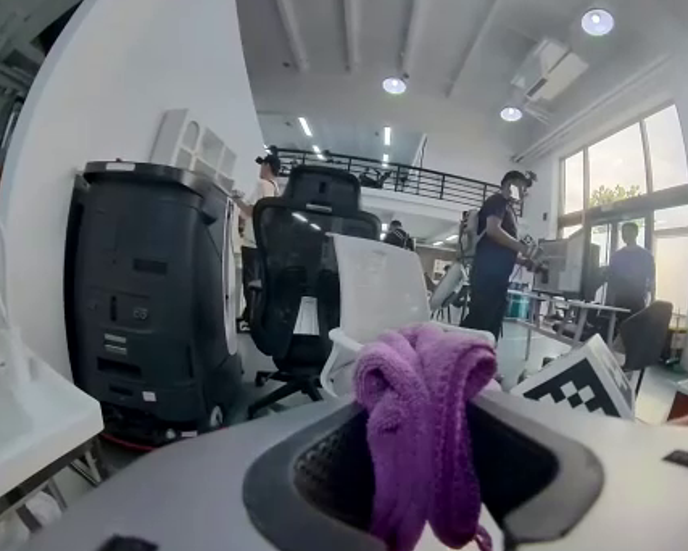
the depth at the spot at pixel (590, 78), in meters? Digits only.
2.370
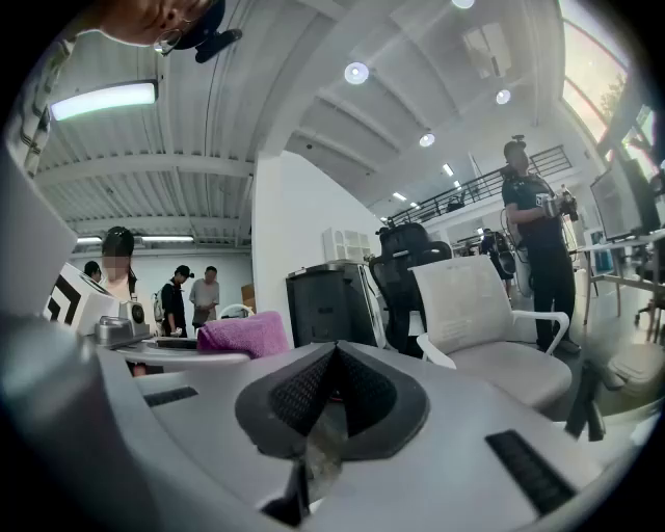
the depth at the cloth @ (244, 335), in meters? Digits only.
0.106
